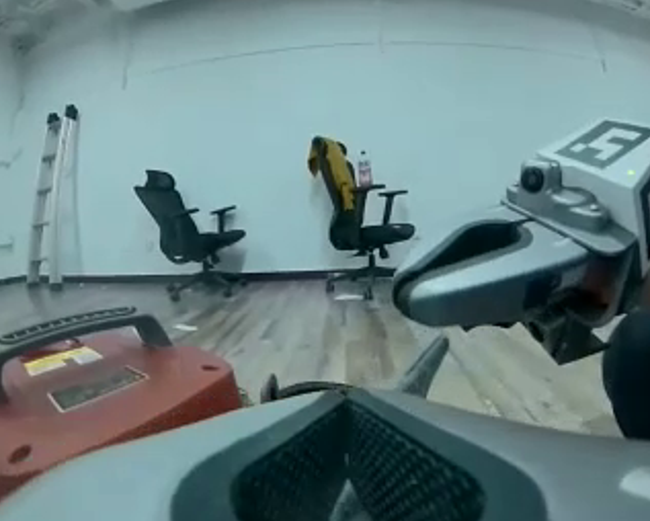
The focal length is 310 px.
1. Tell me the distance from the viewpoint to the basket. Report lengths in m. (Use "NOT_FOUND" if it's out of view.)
NOT_FOUND
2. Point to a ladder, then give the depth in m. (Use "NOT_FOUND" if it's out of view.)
(52, 197), 2.65 meters
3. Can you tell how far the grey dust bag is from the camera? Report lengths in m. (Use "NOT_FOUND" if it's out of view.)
NOT_FOUND
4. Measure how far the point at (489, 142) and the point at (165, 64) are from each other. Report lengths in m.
3.08 meters.
